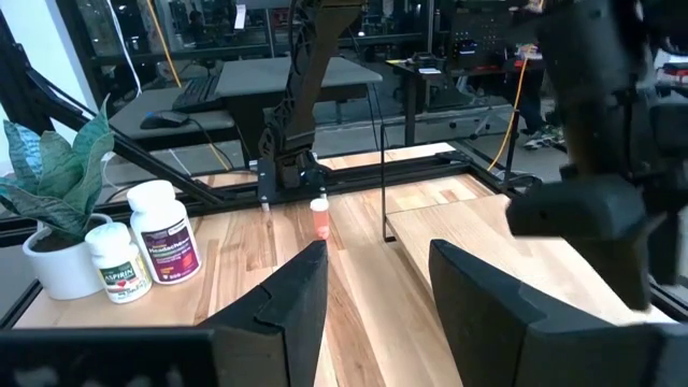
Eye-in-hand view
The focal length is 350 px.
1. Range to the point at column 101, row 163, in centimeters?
43.6 cm.
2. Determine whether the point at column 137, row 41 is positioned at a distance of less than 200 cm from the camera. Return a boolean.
False
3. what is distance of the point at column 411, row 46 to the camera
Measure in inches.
138.7 in.
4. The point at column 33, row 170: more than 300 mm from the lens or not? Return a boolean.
True
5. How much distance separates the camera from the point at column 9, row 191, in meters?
0.382 m.
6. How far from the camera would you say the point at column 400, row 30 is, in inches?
135.7 in.
